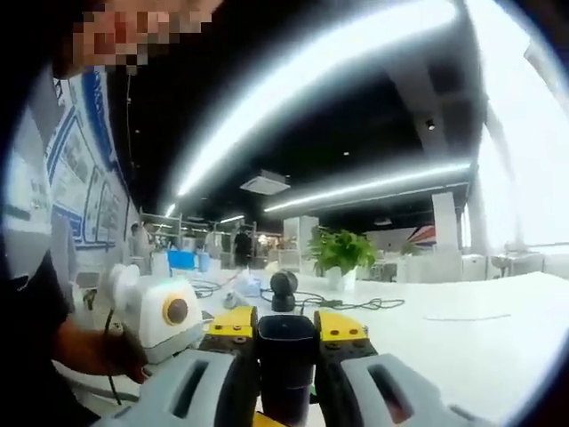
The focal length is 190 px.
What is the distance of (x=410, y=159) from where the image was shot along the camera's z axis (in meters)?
3.05

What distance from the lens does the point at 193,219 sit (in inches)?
195.89

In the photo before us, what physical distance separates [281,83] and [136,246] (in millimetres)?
3198

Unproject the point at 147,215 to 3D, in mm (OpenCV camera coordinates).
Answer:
(-4308, -64, 4316)

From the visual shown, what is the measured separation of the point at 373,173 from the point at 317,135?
170.3 cm

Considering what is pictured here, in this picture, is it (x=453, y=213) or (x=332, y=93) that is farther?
(x=453, y=213)

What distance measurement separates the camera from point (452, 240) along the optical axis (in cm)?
355.7

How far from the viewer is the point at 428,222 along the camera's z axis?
4564mm

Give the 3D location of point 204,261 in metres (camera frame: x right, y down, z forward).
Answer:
(-0.663, 0.333, 1.278)

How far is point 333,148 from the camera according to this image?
3025 millimetres

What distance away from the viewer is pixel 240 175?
158.51 inches

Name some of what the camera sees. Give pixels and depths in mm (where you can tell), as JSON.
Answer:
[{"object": "cable", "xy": [355, 304]}, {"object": "potted plant", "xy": [342, 253], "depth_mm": 867}, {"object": "dark cap", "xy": [287, 352], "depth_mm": 82}]

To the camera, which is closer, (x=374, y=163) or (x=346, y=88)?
(x=346, y=88)

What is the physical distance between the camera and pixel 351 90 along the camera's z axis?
5.908 ft

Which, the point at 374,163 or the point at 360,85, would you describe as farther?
the point at 374,163

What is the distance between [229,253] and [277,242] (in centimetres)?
138.8

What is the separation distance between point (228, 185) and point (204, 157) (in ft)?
4.56

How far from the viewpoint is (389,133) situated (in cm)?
248.0
